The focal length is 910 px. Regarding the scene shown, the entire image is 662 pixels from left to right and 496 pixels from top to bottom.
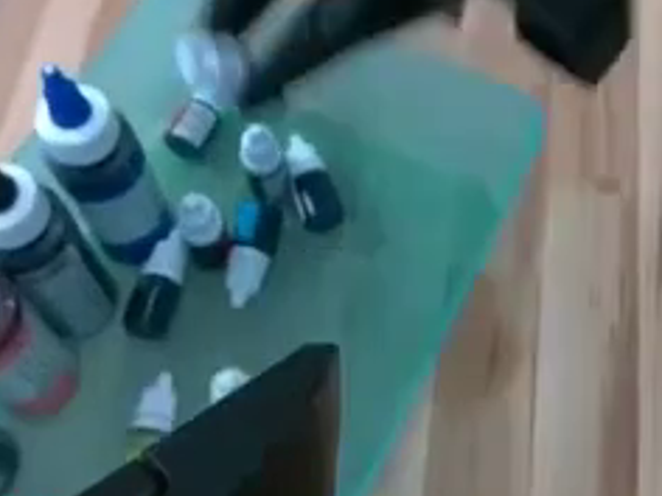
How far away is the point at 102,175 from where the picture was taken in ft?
1.160

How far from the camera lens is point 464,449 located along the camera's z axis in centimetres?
37.5

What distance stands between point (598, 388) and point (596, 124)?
13.8cm

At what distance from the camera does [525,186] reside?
431 mm

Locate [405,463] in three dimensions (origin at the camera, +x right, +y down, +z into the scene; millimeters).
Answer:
(32, 89, 375)

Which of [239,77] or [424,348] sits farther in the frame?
[424,348]

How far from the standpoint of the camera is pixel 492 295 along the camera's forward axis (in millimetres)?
406

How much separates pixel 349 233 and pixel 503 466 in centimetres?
12.7

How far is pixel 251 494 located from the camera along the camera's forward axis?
71mm

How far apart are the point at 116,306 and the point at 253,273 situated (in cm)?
6.1

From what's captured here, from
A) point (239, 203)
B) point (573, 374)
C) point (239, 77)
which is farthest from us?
point (239, 203)

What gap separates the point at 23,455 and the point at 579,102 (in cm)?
30.3

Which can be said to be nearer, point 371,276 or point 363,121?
point 371,276

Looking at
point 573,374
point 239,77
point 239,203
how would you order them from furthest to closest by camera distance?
1. point 239,203
2. point 573,374
3. point 239,77

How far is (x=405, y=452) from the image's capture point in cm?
37.6

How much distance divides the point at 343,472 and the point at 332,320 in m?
0.067

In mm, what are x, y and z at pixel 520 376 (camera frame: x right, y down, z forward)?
(83, 56, 388)

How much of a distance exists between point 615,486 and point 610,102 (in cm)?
19.5

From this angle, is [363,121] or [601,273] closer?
[601,273]

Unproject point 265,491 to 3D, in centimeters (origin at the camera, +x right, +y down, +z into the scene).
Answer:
(-0.5, 1.9, 7.3)

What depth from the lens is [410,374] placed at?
392 mm

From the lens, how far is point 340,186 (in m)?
0.437

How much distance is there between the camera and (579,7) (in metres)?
0.254
